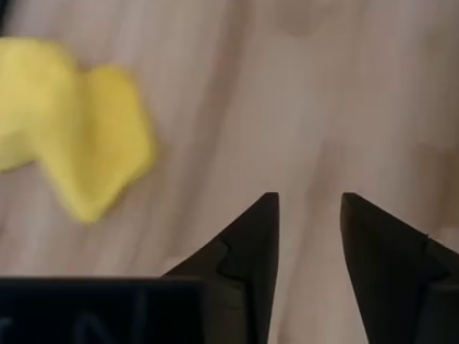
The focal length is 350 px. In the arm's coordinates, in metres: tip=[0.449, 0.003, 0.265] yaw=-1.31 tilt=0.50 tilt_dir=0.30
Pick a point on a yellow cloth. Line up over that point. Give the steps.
Yellow cloth: pixel (37, 115)
Going straight down, the gripper lands at: (296, 208)
Gap right in the picture ~ -0.244 m
Gap up in the picture ~ 0.087 m
Picture right, in the arm's axes = (cos(yaw), sin(yaw)) = (cos(-1.31), sin(-1.31)) = (0.258, -0.966)
Picture up, in the arm's axes = (-sin(yaw), cos(yaw)) = (0.966, 0.258)
Move = gap right * picture right + gap up * picture up = -0.244 * (0.258, -0.966) + 0.087 * (0.966, 0.258) = (0.021, 0.258) m
New position = tip + move = (0.449, 0.003) + (0.021, 0.258) = (0.470, 0.261) m
Length of the move = sqrt(0.021**2 + 0.258**2) = 0.259 m
Lined up to begin with (within 0.02 m)? 0.259 >= 0.02, so no
